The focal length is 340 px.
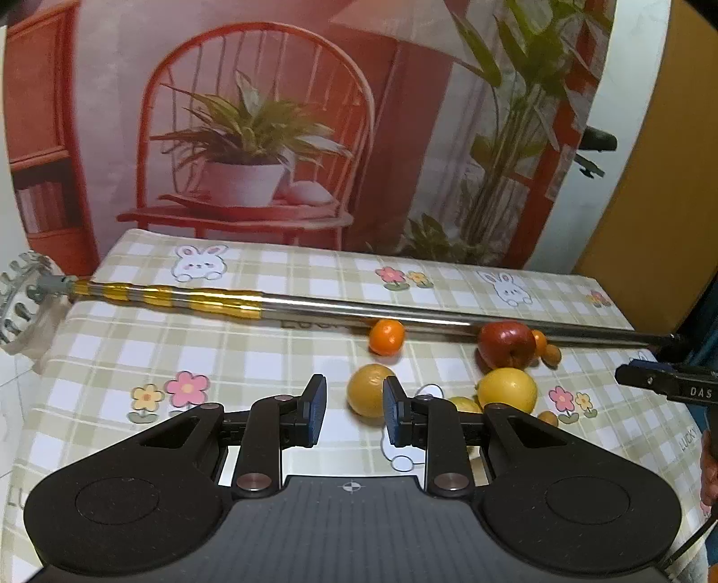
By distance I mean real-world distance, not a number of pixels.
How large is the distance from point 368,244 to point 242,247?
30.6cm

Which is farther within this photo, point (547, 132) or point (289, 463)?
point (547, 132)

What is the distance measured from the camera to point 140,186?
47.2cm

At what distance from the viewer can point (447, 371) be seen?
0.33 metres

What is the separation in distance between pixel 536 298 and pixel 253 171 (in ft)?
1.67

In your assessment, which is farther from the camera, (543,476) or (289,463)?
(289,463)

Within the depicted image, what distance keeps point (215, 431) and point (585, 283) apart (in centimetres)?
72.0

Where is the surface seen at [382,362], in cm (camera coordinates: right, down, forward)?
(3.0, 6.0, 32.6)

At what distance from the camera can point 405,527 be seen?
47 mm

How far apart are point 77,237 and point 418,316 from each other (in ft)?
2.10

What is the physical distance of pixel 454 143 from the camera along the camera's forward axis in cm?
55.2

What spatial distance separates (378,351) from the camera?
0.32m

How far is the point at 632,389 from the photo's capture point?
0.35 metres

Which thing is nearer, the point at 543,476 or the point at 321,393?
the point at 543,476

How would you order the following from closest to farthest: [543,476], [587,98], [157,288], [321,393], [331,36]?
[543,476] < [321,393] < [157,288] < [331,36] < [587,98]

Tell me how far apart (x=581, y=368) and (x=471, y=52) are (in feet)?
1.76

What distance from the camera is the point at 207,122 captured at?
43.7 centimetres

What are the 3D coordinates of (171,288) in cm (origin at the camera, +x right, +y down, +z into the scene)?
(-18.8, -1.4, 31.3)

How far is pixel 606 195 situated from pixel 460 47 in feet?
2.92

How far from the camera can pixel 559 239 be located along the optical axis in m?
1.04

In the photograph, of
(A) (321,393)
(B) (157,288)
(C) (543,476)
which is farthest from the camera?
(B) (157,288)

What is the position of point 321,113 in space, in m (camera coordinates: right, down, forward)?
(-0.049, -0.302, 0.475)

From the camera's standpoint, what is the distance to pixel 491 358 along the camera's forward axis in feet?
1.05
